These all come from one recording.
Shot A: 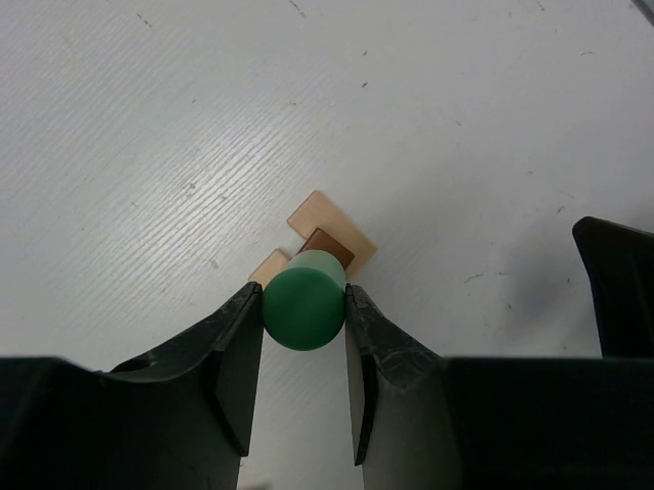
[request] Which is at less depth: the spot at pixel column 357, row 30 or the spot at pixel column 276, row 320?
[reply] the spot at pixel column 276, row 320
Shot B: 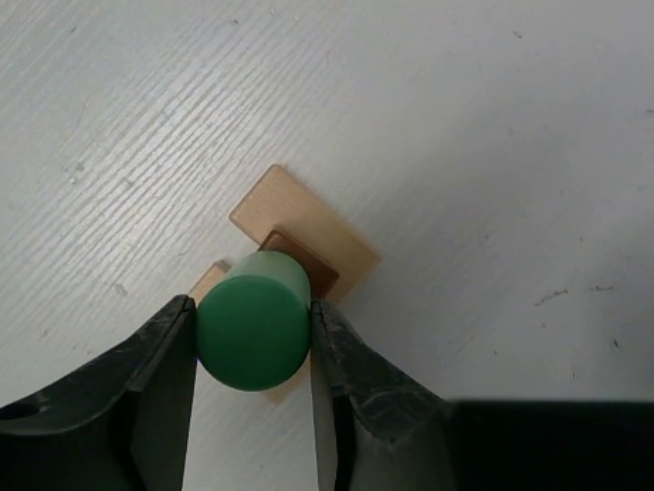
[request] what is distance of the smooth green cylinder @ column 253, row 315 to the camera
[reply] 0.141 m
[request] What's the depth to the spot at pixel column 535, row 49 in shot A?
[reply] 0.292 m
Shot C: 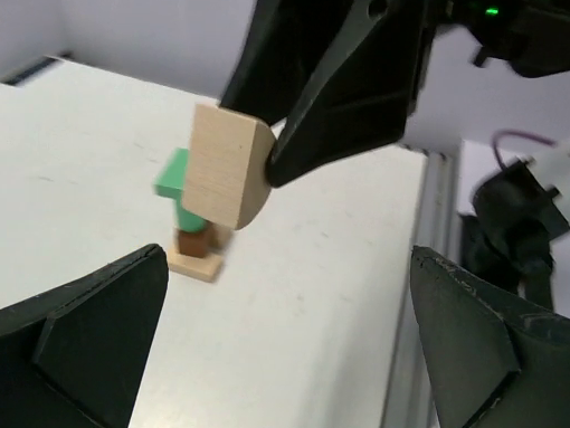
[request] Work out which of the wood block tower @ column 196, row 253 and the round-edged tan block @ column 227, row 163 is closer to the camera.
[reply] the round-edged tan block
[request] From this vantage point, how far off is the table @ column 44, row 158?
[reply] 0.596 m
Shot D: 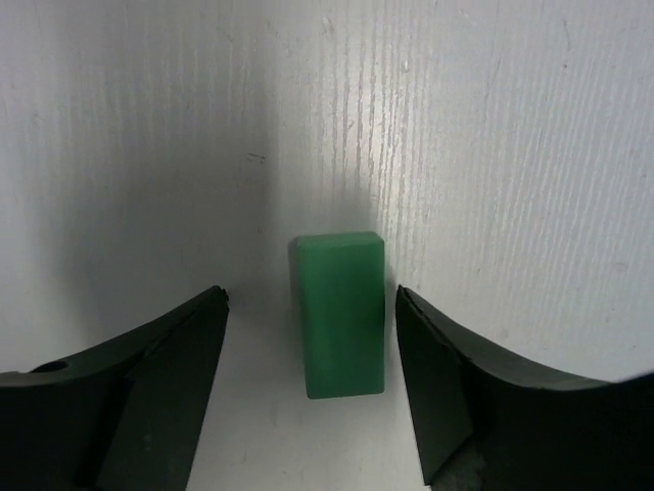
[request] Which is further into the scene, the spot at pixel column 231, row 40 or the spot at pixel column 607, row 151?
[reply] the spot at pixel column 607, row 151
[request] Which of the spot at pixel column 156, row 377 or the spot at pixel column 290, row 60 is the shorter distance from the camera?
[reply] the spot at pixel column 156, row 377
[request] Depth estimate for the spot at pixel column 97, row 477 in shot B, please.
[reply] 0.063 m
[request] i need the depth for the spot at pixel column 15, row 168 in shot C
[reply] 0.578 m
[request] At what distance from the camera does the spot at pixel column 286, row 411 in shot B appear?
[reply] 0.248 m
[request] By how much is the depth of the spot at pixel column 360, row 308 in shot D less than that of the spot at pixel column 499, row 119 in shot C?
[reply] 0.534 m
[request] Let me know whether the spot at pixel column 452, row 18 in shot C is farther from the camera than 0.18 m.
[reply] yes
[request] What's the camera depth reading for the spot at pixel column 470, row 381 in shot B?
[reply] 0.254 m
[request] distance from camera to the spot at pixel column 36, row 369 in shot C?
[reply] 0.079 m
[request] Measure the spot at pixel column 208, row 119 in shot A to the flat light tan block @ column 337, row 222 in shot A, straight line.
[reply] 0.114 m
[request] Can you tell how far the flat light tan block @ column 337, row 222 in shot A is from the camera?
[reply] 0.273 m
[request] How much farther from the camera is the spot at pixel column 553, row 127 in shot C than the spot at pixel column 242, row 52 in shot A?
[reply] 0.383 m
